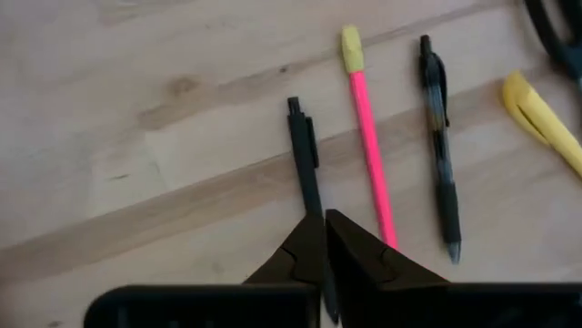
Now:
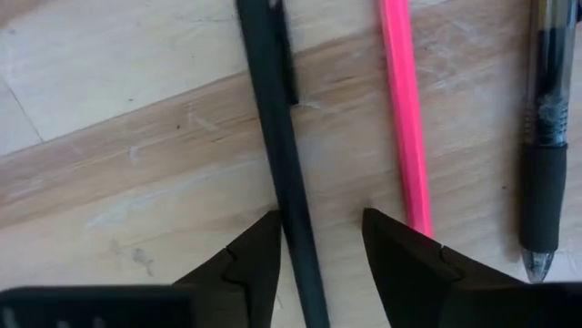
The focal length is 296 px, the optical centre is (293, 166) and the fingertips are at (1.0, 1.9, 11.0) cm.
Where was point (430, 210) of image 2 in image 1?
[393, 225]
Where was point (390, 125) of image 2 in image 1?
[367, 176]
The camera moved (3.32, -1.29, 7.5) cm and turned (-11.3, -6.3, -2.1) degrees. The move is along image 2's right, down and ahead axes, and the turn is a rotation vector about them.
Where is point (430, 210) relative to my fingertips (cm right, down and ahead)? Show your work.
Same point in image 1: (393, 225)
Lens distortion: small
With the camera's turn undone = (393, 225) rotated by (11.3, 6.3, 2.1) degrees = (427, 171)
Parallax in y = 171 - 210 = -39 px
Pixels from centre = 171 - 166 = 5 px
Depth = (focal length · move down - pixels from centre · move ahead) / parallax = (296 · (-1.29) - 5 · 7.5) / (-39) = (-381.84 - 37.5) / (-39) = -419.34 / (-39) = 10.8 cm
Right of the camera = (x - centre x) · depth / focal length = (430 - 293) · 10.8 / 296 = 5.0 cm
Down from the camera = (y - centre y) · depth / focal length = (210 - 166) · 10.8 / 296 = 1.6 cm
Offset = (right, down, depth) - fingertips = (5.0, 1.6, 10.8) - (1.0, 1.9, 11.0) = (4.0, -0.3, -0.2) cm
Is that point where the fingertips would close? maybe
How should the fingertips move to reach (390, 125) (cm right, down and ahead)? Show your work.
Same point in image 1: (367, 176)
Lens distortion: small
With the camera's turn undone = (367, 176) rotated by (11.3, 6.3, 2.1) degrees = (405, 120)
Parallax in x = 405 - 390 = 15 px
Pixels from centre = 405 - 293 = 112 px
Depth = (focal length · move right - pixels from centre · move ahead) / parallax = (296 · 3.32 - 112 · 7.5) / 15 = (982.72 - 840) / 15 = 142.72 / 15 = 9.5 cm
Right of the camera = (x - centre x) · depth / focal length = (390 - 293) · 9.5 / 296 = 3.1 cm
Down from the camera = (y - centre y) · depth / focal length = (125 - 166) · 9.5 / 296 = -1.3 cm
Offset = (right, down, depth) - fingertips = (3.1, -1.3, 9.5) - (1.0, 1.9, 11.0) = (2.1, -3.2, -1.5) cm
Is that point where the fingertips would close? no
